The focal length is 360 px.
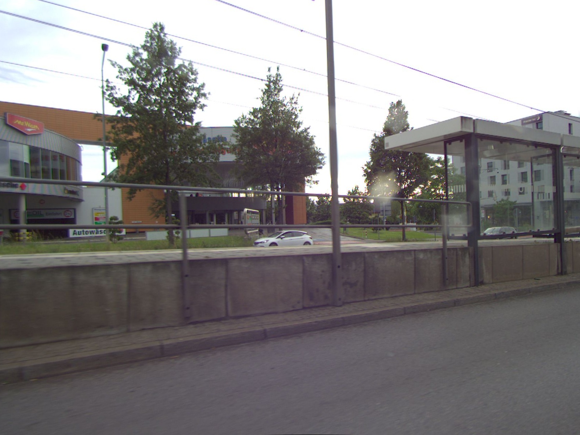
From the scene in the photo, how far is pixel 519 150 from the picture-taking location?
10274mm

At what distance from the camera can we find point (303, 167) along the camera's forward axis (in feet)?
90.2

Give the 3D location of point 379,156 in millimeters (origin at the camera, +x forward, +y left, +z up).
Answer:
(34528, -8805, 5697)

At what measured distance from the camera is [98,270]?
14.0 feet

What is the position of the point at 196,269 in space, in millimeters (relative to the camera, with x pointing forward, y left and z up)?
(4748, 1212, -660)

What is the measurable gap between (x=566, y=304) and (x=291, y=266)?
16.2 feet

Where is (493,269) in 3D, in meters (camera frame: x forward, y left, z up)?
(7.70, -4.55, -1.12)

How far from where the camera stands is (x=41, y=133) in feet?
132

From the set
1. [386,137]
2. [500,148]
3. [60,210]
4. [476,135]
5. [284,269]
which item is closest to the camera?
[284,269]

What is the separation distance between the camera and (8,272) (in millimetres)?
3866

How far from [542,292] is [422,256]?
2.69 m

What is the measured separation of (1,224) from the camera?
381 cm

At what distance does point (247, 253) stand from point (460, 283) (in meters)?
4.72

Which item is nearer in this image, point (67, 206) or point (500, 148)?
point (500, 148)

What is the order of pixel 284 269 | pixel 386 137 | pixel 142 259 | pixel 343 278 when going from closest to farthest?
pixel 142 259
pixel 284 269
pixel 343 278
pixel 386 137

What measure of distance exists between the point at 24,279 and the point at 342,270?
4.10 m

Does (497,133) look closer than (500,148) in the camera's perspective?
Yes

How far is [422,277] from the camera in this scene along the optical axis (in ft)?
22.1

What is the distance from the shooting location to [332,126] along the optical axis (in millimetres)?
5637

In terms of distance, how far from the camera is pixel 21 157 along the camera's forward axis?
3781 cm

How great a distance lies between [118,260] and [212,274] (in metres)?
1.13

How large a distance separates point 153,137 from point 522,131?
21.6 meters

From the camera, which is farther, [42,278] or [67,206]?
[67,206]
